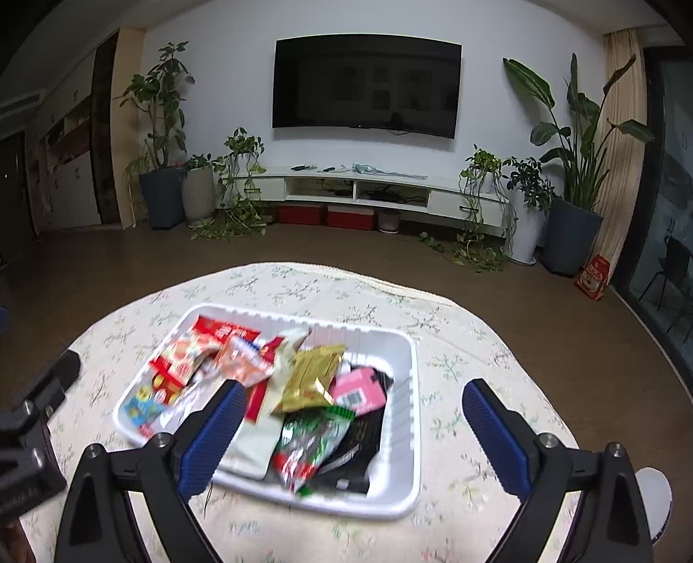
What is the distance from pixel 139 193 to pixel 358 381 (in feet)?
9.575

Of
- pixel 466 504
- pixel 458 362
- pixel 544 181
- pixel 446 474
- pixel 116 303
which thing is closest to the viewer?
pixel 466 504

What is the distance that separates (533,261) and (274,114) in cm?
220.2

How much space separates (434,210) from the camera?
1710mm

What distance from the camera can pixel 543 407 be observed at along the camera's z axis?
0.228m

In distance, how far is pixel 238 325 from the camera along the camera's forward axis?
0.951 ft

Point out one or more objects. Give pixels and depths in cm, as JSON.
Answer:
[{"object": "white plastic tray", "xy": [404, 453], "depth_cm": 18.6}, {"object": "green packet", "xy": [312, 444], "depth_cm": 16.9}, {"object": "low white cabinet", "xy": [375, 197], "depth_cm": 188.0}, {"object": "red-and-white strawberry packet", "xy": [179, 364], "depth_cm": 19.3}, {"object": "wall TV", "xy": [365, 85], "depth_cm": 162.7}, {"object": "gold packet", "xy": [314, 377], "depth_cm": 20.7}]

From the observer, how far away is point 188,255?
1623 millimetres

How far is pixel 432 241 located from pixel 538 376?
1155 millimetres

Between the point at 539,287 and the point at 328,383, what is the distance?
1743 millimetres

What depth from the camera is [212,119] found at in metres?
1.852

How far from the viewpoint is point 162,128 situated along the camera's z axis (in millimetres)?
1778

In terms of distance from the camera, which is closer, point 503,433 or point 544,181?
point 503,433

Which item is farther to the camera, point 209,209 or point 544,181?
point 209,209

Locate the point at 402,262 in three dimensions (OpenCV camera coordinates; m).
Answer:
(0.320, -0.109, 1.586)

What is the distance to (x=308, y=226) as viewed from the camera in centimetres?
202.4

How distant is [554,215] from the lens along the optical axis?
1.502 m

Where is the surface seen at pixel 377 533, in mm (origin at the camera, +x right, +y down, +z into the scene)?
(21, 179, 139)
